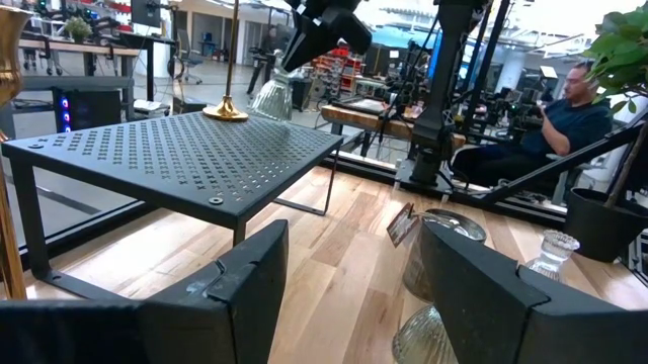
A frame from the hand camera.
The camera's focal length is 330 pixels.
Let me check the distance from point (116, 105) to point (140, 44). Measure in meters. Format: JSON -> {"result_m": 0.87}
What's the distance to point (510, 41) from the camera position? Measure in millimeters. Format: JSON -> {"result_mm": 3683}
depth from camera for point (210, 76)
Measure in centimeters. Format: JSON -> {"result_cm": 483}
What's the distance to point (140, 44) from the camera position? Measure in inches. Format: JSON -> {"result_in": 137}
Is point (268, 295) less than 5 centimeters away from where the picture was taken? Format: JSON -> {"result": false}
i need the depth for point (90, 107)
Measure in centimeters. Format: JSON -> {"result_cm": 286}
